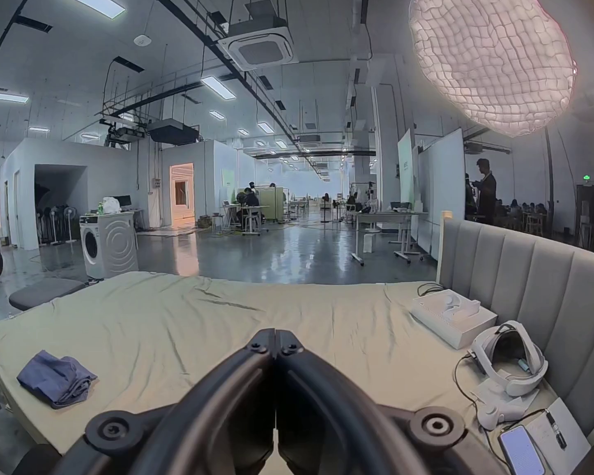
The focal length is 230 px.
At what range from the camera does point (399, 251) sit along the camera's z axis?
385.7 centimetres

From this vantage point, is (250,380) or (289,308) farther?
(289,308)

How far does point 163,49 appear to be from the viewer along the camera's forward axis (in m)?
4.028

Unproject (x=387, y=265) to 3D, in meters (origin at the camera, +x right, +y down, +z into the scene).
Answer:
(1.296, 0.398, 3.204)

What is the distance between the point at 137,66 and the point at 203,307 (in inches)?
292.02

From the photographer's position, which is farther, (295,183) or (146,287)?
(295,183)

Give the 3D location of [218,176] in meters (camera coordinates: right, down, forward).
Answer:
(-2.525, -1.992, 7.118)

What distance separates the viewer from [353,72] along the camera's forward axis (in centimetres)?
532.0

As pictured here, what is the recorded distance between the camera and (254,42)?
257.0 centimetres

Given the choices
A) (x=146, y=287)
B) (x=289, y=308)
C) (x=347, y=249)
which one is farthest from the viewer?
(x=347, y=249)

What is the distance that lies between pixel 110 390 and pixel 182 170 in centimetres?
817.6

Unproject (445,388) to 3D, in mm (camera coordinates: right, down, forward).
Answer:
(387, 377, 438)

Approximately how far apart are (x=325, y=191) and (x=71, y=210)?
785.8 cm

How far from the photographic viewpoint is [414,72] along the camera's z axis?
540.6 centimetres

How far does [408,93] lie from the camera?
5287 millimetres

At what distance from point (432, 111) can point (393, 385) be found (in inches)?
302.88

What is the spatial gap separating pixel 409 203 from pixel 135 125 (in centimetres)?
773.9

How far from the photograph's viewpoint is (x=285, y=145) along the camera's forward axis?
298.62 inches

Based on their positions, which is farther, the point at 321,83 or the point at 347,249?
the point at 321,83

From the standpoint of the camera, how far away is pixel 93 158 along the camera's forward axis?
5061 millimetres

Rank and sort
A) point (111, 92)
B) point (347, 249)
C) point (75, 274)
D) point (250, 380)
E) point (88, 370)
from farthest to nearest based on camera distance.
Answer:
point (111, 92)
point (347, 249)
point (75, 274)
point (88, 370)
point (250, 380)

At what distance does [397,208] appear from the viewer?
368.3cm

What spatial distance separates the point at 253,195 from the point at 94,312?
6475 millimetres
